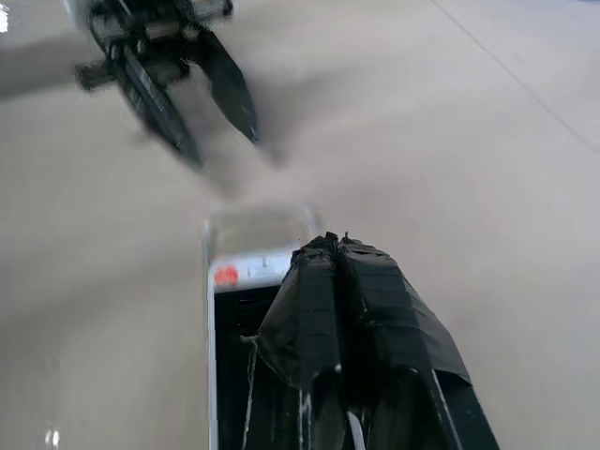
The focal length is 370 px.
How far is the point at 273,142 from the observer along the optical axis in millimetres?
228

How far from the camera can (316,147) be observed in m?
0.23

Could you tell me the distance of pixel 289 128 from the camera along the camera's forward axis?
23.3 cm

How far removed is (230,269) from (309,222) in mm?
49

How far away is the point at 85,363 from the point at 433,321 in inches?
6.29

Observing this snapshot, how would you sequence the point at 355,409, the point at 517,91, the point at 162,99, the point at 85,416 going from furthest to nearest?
the point at 517,91 > the point at 162,99 > the point at 85,416 > the point at 355,409

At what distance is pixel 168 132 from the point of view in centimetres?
19.5

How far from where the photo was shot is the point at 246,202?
20.7 cm

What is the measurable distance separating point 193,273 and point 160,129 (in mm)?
79

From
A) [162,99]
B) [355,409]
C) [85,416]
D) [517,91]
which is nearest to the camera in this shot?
[355,409]

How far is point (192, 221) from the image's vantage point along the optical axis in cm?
20.1

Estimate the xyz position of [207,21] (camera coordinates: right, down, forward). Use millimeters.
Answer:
(-53, -123, 221)

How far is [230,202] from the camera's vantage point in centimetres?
20.7

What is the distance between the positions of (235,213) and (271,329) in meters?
0.14

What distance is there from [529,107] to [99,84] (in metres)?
0.28

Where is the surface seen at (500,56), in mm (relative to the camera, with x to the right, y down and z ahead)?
(156, -129, 278)

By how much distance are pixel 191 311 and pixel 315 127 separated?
134mm

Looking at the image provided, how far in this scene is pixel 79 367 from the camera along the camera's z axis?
162 millimetres

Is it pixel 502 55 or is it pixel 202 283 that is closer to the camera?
pixel 202 283

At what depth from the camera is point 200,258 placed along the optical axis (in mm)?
190

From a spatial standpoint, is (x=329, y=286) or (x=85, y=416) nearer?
(x=329, y=286)

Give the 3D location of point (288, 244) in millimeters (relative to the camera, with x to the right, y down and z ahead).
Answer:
(-4, 10, 194)

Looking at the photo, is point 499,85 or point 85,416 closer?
point 85,416
